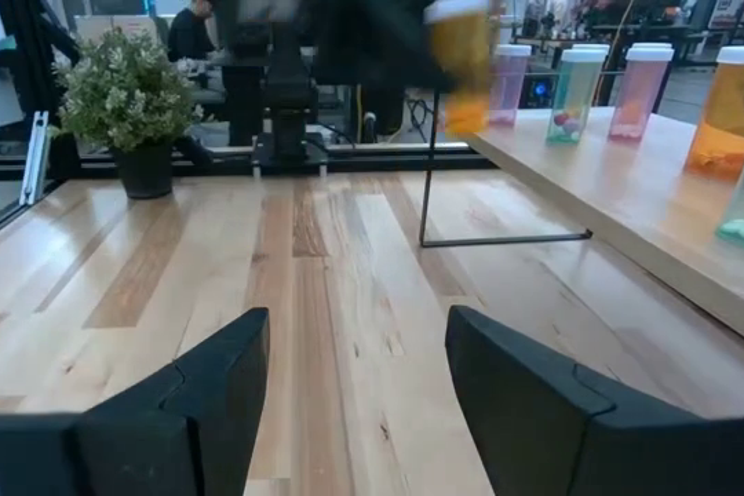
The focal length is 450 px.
Relative to my gripper, is the pink bottle located at (x=648, y=59) on the left or the right?
=> Right
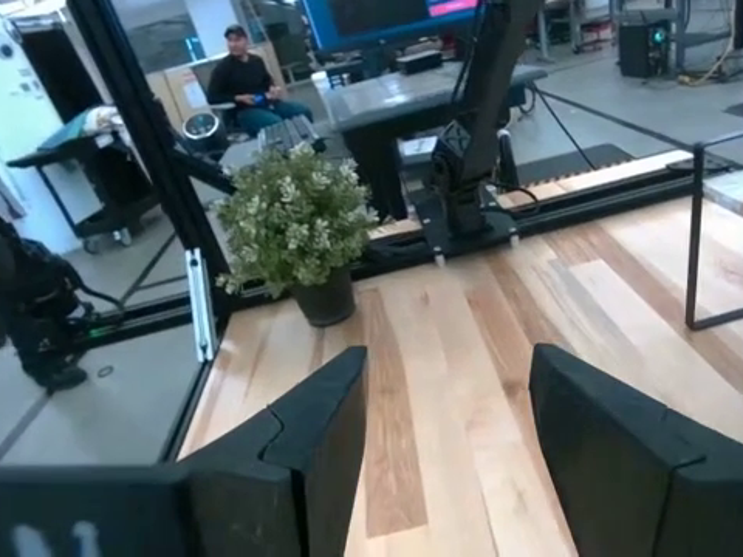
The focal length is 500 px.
Relative to my gripper, is the potted plant located at (x=296, y=218) on the left or the right?
=> Left
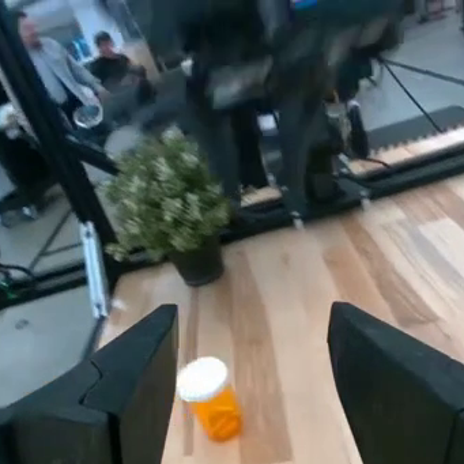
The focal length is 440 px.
Relative to my gripper, is the potted plant located at (x=163, y=195) on the left or the right?
=> Left
